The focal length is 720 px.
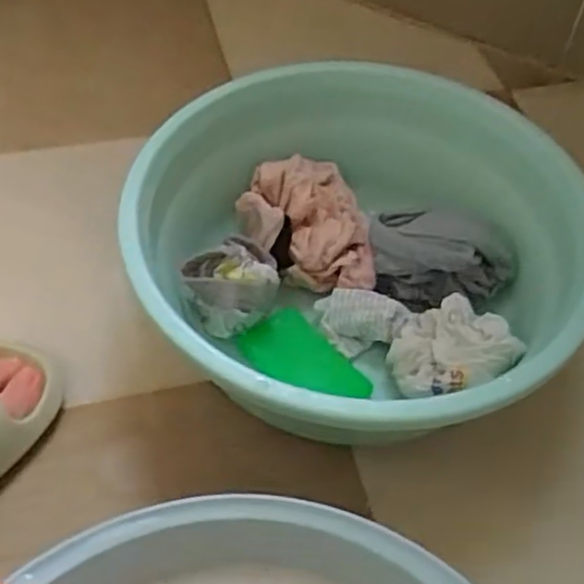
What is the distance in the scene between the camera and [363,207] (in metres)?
0.655

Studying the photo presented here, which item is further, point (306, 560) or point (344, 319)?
point (344, 319)

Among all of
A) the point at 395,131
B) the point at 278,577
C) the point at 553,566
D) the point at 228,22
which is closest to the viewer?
the point at 278,577

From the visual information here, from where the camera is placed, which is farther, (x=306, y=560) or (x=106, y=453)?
(x=106, y=453)

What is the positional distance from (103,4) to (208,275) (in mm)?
468

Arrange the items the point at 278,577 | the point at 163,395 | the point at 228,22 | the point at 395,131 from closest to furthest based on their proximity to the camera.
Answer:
the point at 278,577 < the point at 163,395 < the point at 395,131 < the point at 228,22

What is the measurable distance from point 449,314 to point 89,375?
28.3 centimetres

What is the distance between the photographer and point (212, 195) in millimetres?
605

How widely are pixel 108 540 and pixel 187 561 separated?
54mm

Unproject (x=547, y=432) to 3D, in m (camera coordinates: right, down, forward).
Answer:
(0.191, 0.106, 0.538)

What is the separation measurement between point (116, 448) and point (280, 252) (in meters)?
0.202

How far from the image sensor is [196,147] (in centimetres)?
58.2

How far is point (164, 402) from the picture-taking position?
0.538 meters

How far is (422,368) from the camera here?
531mm

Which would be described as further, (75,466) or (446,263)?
(446,263)

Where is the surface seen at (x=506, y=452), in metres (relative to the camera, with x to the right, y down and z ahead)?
(0.157, 0.117, 0.524)

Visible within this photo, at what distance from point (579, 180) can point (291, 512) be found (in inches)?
12.84

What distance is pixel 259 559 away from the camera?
40.4 centimetres

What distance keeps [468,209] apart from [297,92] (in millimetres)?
175

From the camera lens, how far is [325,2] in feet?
3.150

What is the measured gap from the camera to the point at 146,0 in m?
0.851

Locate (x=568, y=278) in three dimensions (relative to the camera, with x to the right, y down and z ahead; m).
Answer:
(0.195, -0.009, 0.507)

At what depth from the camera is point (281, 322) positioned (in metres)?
0.581
